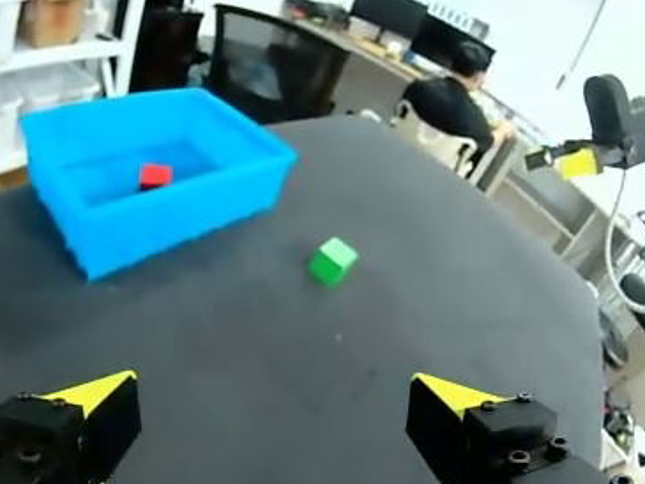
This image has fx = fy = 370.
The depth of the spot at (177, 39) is 1.43m.
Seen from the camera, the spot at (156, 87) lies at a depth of 1.52m.
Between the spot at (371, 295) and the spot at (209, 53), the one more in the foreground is the spot at (371, 295).
